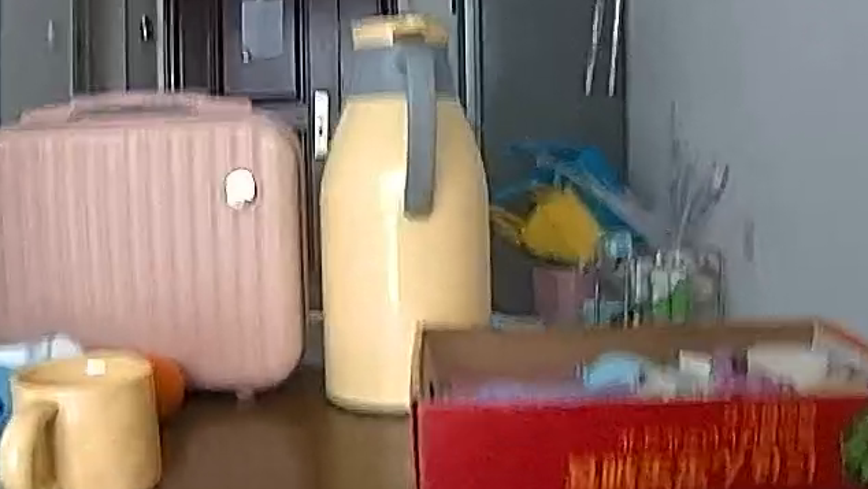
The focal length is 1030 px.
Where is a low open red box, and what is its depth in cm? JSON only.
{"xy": [675, 456], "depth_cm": 58.4}
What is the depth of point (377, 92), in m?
0.796
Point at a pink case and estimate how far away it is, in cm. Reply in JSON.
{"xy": [126, 239], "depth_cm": 81.1}
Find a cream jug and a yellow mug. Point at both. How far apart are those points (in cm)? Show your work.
Cream jug: at (400, 230), depth: about 78.9 cm
Yellow mug: at (78, 449), depth: about 59.6 cm
Difference in the image plane: about 24.0 cm
Depth difference = 78.9 - 59.6 = 19.3 cm
Distance = sqrt(difference in the image plane^2 + depth difference^2) = sqrt(24.0^2 + 19.3^2) = 30.8 cm
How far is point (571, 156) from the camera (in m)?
3.088
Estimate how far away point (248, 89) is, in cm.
504.8
